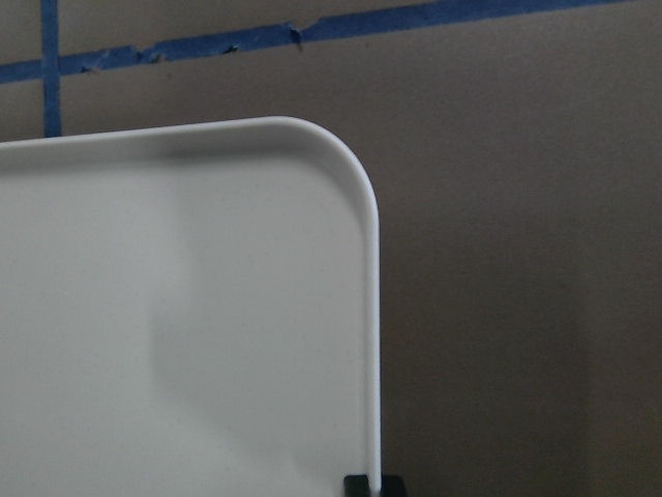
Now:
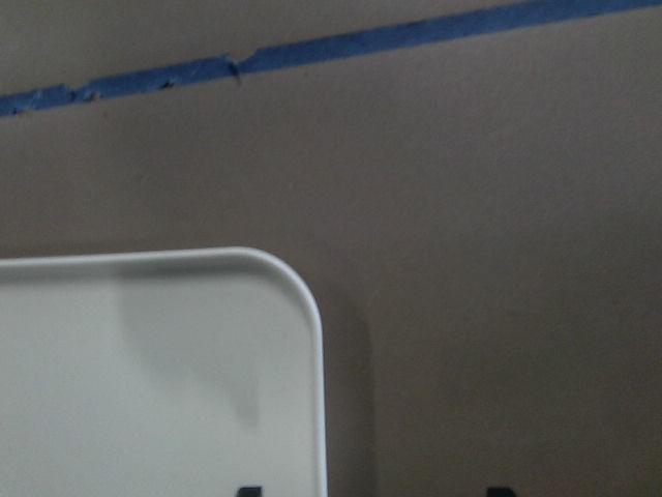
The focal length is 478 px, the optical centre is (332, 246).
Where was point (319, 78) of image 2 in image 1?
[379, 48]
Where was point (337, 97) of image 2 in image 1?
[397, 68]
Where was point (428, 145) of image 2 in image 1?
[485, 119]
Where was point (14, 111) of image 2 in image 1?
[82, 69]
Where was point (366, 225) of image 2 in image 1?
[417, 195]
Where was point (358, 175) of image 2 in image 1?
[412, 146]
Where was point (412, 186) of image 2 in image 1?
[466, 159]
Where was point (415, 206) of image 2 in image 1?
[467, 179]
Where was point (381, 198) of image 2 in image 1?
[434, 169]
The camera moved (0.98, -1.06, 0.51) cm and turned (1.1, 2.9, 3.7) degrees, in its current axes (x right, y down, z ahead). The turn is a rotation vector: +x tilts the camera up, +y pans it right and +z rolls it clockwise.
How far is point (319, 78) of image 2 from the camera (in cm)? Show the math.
In image 1: (379, 48)
Lens distortion: small
With the camera's turn undone = (379, 48) rotated by (-1.1, -2.9, -3.7) degrees = (342, 57)
Shift in x = 342 − 319 = 23 px
Pixels from centre = 342 − 332 = 10 px
Depth = (focal length × move right − pixels from centre × move ahead) ÷ shift = (478 × 0.98 − 10 × 0.51) ÷ 23 = (468.44 − 5.1) ÷ 23 = 463.34 ÷ 23 = 20.1 cm
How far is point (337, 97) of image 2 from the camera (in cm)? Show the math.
In image 1: (397, 68)
Lens distortion: small
With the camera's turn undone = (397, 68) rotated by (-1.1, -2.9, -3.7) degrees = (361, 76)
Shift in x = 361 − 337 = 24 px
Pixels from centre = 361 − 332 = 29 px
Depth = (focal length × move right − pixels from centre × move ahead) ÷ shift = (478 × 0.98 − 29 × 0.51) ÷ 24 = (468.44 − 14.79) ÷ 24 = 453.65 ÷ 24 = 18.9 cm
